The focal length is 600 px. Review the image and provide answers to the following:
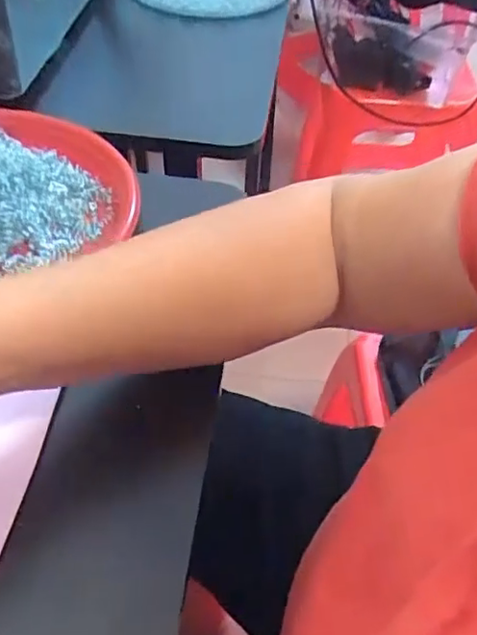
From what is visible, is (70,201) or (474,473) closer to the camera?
(474,473)

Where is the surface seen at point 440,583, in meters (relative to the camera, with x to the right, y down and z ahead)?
(0.074, 0.098, 0.215)

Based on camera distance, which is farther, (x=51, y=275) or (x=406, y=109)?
(x=406, y=109)

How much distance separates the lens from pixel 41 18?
0.656 m

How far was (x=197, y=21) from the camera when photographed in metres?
0.719

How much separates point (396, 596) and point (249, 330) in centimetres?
15.3

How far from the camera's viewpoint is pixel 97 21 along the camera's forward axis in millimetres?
712

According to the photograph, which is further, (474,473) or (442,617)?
(474,473)

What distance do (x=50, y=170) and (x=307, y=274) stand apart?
228 millimetres

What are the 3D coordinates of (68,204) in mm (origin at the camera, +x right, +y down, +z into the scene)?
(-123, -83, 447)

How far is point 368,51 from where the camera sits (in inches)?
44.65

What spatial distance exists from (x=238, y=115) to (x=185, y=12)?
0.940 feet

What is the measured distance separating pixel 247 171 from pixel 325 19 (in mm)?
794

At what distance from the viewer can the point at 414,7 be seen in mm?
1243

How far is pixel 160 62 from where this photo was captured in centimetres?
80.4

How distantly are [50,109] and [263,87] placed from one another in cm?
31.9

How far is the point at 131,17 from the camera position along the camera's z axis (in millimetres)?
729

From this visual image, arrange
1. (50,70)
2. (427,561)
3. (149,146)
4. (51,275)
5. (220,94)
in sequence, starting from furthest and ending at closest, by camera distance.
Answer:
(220,94) → (50,70) → (149,146) → (51,275) → (427,561)

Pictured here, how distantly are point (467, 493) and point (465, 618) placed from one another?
0.150 ft

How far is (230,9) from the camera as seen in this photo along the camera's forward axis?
708 mm

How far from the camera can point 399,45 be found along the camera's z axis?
1143 mm

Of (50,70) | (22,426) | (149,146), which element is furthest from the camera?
(50,70)

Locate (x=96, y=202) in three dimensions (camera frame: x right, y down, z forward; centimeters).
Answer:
(-10.6, -8.6, 45.9)
